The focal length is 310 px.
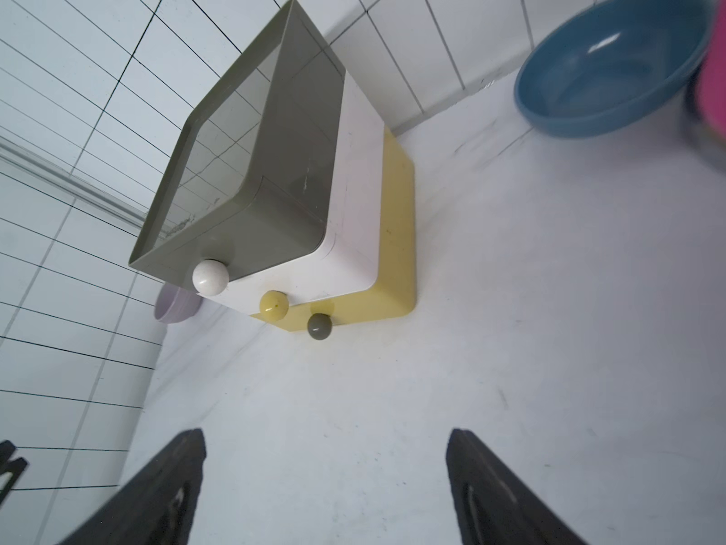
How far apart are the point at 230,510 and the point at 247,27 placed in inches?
22.31

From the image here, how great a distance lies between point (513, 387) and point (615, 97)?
249 mm

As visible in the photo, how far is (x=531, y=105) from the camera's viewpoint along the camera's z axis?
1.005 feet

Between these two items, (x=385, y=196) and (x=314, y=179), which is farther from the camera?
(x=385, y=196)

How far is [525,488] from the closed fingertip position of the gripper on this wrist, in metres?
0.052

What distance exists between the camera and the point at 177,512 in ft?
0.245

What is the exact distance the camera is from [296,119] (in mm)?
219

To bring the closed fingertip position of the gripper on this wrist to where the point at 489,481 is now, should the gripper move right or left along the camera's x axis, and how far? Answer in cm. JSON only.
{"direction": "right", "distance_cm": 4.1}

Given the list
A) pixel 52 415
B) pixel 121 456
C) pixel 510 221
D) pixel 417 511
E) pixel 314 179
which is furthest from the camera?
pixel 121 456

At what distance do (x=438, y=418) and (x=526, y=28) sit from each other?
0.403m

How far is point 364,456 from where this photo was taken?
296 mm

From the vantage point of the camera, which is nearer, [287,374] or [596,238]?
[596,238]

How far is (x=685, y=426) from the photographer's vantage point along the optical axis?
19.8 cm

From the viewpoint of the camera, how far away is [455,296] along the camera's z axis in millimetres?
307

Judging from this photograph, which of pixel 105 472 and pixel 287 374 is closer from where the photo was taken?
pixel 287 374

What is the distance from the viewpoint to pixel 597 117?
0.257 m

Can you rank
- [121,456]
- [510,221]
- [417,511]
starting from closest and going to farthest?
1. [417,511]
2. [510,221]
3. [121,456]

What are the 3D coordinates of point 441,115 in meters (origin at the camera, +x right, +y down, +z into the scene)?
(0.099, -0.193, 0.416)

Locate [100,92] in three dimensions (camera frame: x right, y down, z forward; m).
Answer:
(-0.413, -0.264, 0.432)

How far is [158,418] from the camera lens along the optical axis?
1.831 ft

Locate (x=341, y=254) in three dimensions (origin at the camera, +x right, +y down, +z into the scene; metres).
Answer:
(-0.018, -0.013, 0.236)

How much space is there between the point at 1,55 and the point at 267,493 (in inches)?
26.68

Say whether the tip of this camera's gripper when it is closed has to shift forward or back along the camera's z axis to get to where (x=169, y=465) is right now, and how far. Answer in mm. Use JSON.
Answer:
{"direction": "back", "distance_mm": 22}

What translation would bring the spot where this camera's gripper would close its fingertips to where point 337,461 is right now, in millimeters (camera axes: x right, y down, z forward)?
(-17, 128, 215)

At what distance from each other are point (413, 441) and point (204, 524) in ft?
1.067

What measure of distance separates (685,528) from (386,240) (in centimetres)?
24.3

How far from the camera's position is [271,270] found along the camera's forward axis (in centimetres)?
25.0
